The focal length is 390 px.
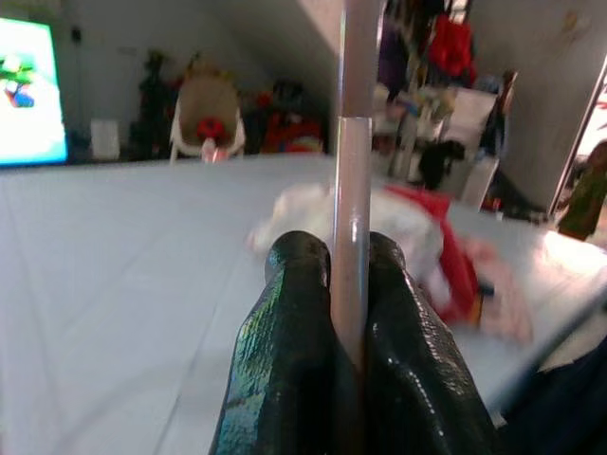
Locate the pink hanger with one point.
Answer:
(353,190)

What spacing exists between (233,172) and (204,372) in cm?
66.1

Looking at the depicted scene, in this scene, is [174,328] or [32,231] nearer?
[174,328]

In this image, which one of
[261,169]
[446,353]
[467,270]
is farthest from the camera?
[261,169]

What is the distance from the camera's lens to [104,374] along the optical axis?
0.273m

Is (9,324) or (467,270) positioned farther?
(467,270)

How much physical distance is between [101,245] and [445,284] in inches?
14.72

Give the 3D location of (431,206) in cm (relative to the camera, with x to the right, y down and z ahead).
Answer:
(12.2, -2.3, 37.9)

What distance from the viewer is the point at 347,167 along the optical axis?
7.6cm

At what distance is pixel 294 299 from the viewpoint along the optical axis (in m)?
0.068

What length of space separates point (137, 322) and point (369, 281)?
30.1 cm

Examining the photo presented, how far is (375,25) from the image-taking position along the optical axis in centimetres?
7.5

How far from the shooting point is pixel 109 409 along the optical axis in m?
0.249

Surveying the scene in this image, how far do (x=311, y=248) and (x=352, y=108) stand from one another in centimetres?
3.1

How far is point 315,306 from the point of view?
0.067m

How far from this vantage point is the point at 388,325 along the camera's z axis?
0.064 metres

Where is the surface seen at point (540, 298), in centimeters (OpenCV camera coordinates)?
(25.5, 7.5, 42.0)

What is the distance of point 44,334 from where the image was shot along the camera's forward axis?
0.295 metres
